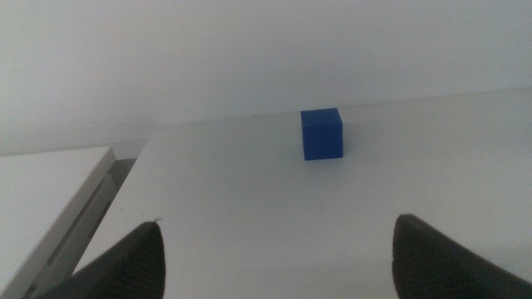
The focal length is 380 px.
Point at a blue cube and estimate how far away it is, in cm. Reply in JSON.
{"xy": [322, 134], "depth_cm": 49.1}
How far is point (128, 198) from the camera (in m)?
0.49
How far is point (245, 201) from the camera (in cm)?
45.5
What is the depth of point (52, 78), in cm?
62.5
